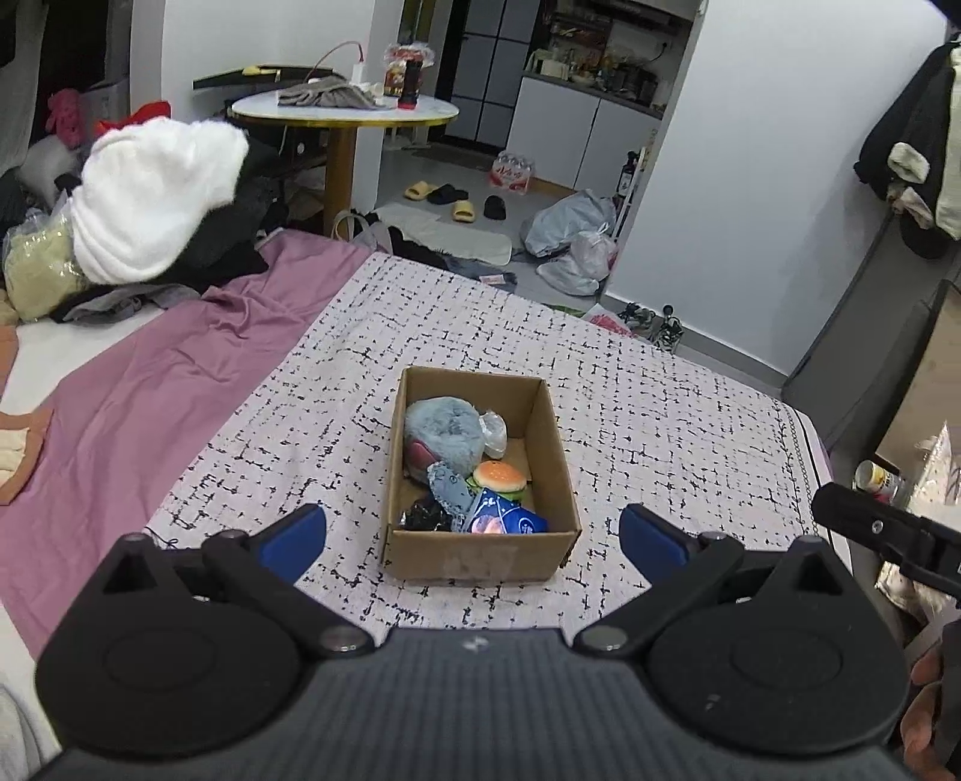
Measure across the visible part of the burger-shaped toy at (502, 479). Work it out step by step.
True span ≈ 5.6 cm
Edge pixels: (473, 472), (525, 486)
Apparent span = sqrt((525 - 473)^2 + (486 - 472)^2) = 54 px
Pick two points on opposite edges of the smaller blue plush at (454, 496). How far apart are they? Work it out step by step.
True span ≈ 6.3 cm
Edge pixels: (435, 462), (468, 520)
Apparent span = sqrt((468 - 435)^2 + (520 - 462)^2) = 67 px
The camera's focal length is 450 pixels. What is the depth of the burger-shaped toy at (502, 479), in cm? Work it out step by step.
Distance = focal length * true span / apparent span = 450 * 5.6 / 54 = 46.7 cm
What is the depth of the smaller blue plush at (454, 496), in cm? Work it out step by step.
Distance = focal length * true span / apparent span = 450 * 6.3 / 67 = 42.3 cm
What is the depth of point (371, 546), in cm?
41.5
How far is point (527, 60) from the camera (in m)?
2.504
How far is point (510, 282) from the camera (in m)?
1.755
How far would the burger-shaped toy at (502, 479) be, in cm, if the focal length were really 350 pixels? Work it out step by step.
Distance = focal length * true span / apparent span = 350 * 5.6 / 54 = 36.3 cm
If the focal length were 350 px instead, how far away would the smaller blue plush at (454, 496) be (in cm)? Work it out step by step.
Distance = focal length * true span / apparent span = 350 * 6.3 / 67 = 32.9 cm
